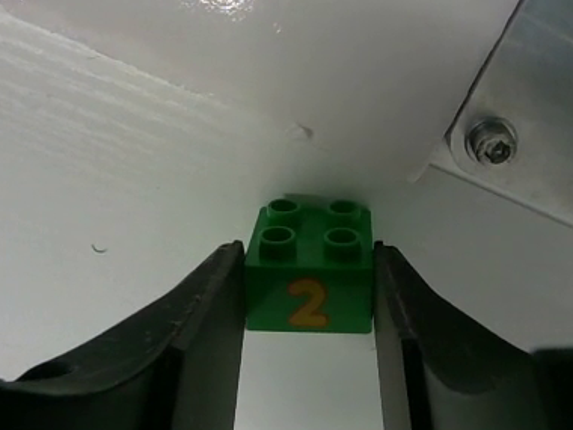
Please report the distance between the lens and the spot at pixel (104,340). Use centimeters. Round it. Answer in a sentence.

Relative to the camera, the spot at pixel (104,340) sits at a depth of 9 centimeters.

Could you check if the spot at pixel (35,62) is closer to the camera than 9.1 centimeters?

no

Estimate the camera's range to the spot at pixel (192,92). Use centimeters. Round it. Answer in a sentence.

Relative to the camera, the spot at pixel (192,92) sits at a depth of 15 centimeters.

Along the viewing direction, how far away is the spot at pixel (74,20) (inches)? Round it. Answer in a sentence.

The spot at pixel (74,20) sits 6 inches from the camera.

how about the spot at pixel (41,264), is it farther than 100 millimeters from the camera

yes

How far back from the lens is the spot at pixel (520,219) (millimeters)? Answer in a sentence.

From where the picture was taken, the spot at pixel (520,219) is about 159 millimeters away.

